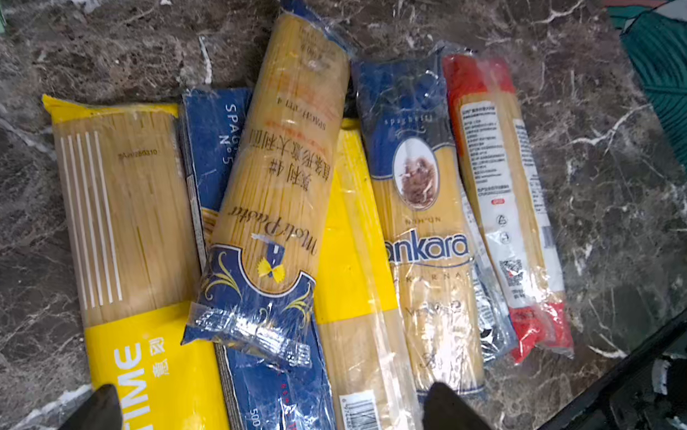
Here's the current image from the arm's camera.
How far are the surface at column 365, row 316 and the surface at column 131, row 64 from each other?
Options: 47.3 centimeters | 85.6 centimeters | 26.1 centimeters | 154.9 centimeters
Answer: 26.1 centimeters
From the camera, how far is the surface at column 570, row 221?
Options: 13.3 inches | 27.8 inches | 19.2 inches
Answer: 19.2 inches
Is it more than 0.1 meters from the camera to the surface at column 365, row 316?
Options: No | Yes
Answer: Yes
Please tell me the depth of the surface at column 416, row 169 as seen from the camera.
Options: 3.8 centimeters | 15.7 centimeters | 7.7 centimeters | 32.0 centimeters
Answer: 32.0 centimeters
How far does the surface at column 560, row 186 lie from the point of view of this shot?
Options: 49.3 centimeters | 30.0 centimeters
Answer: 49.3 centimeters
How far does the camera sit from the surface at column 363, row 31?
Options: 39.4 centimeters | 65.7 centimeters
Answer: 39.4 centimeters
